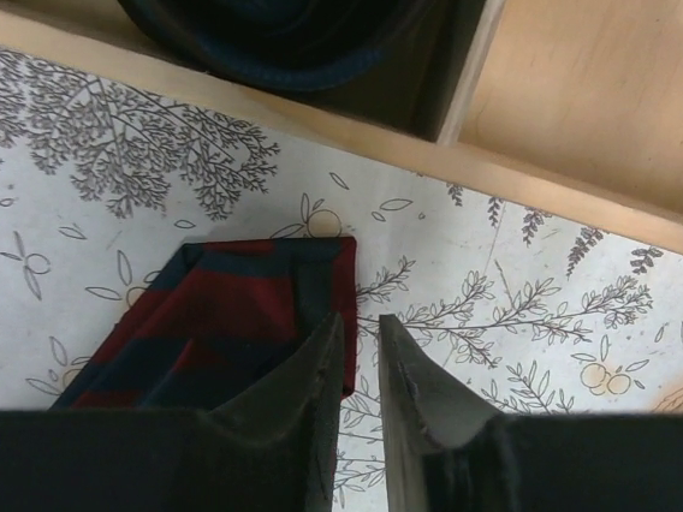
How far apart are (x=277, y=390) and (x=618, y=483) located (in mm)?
66

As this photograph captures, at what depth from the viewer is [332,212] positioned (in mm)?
154

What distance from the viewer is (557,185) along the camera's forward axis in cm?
10.2

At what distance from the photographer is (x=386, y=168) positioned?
15.0 centimetres

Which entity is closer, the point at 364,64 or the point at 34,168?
the point at 364,64

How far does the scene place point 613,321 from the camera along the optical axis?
16.6 cm

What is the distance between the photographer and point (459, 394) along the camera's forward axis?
0.280 feet

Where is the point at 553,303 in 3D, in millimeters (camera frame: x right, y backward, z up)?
(68, -164, -15)

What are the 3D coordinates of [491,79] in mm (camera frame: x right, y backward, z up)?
(40, -139, 47)

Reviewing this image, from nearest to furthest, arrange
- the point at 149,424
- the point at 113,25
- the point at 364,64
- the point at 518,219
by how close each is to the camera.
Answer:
1. the point at 149,424
2. the point at 364,64
3. the point at 113,25
4. the point at 518,219

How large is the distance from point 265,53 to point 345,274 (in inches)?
3.55

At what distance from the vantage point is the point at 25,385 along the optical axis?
0.170 metres

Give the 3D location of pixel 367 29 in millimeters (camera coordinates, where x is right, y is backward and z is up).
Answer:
(4, -76, 33)

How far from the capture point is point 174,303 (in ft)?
0.502

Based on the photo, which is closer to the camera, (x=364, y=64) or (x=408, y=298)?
(x=364, y=64)

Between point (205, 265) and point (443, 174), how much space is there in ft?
0.264

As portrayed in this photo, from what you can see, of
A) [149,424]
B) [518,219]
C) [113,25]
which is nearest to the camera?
[149,424]

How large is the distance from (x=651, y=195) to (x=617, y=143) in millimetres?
20

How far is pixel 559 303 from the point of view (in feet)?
0.539

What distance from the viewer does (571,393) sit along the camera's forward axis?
0.574ft

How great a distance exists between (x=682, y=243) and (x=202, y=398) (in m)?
0.121

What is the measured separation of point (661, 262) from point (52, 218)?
186mm

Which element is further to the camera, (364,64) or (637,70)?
(637,70)
